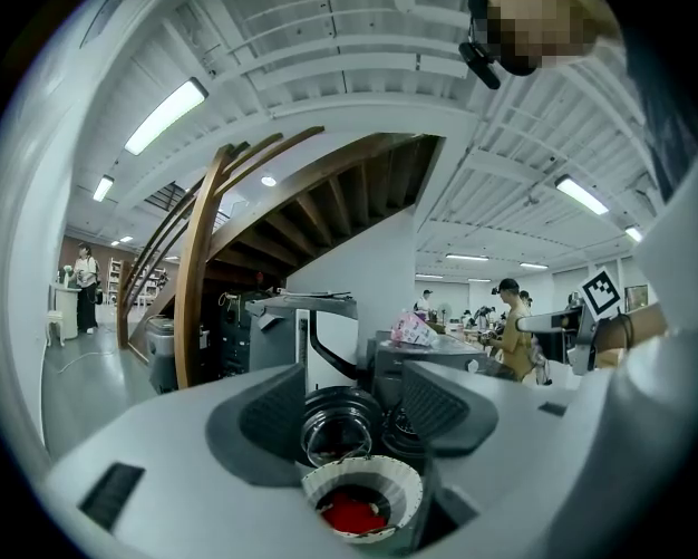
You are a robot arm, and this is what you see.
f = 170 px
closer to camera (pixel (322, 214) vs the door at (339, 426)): The door at (339, 426)
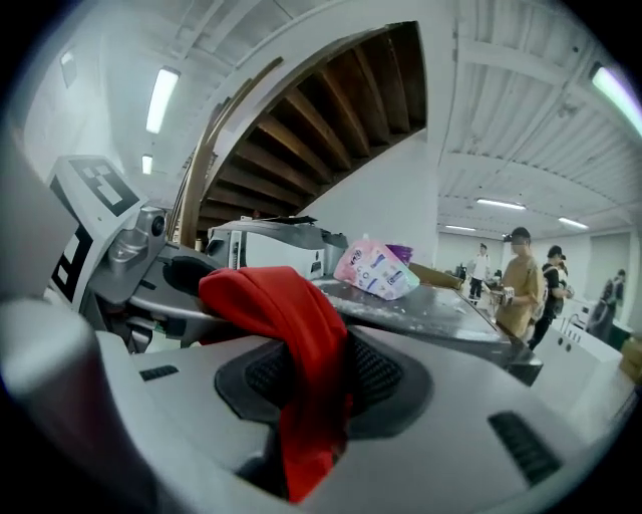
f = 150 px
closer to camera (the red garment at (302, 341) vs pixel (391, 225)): The red garment at (302, 341)
